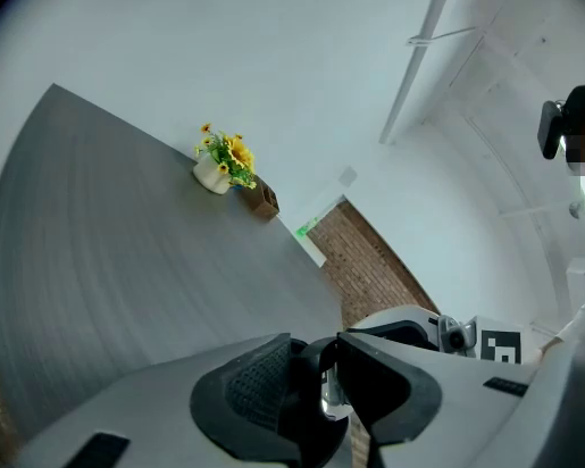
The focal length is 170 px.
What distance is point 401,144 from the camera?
1.835m

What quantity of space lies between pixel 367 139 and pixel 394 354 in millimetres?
1835

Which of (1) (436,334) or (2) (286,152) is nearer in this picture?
(1) (436,334)

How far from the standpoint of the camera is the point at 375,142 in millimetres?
1680

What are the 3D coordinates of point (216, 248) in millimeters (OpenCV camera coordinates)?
(-149, 26, 325)

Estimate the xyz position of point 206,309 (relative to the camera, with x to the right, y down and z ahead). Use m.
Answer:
(-0.112, 0.093, 0.197)

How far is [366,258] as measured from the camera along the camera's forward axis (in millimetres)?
2032

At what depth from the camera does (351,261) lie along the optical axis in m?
2.075

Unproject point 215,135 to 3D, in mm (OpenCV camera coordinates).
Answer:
(-228, -289, 461)

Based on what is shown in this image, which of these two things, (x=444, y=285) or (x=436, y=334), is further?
(x=444, y=285)

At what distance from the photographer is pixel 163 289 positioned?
0.545 ft

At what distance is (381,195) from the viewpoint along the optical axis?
1864mm

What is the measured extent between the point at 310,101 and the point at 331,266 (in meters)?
1.818

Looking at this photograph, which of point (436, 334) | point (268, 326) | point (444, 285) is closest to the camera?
point (436, 334)

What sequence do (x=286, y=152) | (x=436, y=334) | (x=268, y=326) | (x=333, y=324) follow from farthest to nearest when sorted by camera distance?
(x=286, y=152), (x=333, y=324), (x=268, y=326), (x=436, y=334)

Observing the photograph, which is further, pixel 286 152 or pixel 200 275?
pixel 286 152

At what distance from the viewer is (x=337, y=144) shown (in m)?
1.214

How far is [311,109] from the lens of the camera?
2.438 feet

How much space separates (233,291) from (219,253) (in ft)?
0.281

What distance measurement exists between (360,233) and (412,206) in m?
0.726

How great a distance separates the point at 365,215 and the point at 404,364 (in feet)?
6.676

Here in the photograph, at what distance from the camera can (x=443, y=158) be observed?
5.520 ft

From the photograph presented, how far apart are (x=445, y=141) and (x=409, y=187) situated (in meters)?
0.970
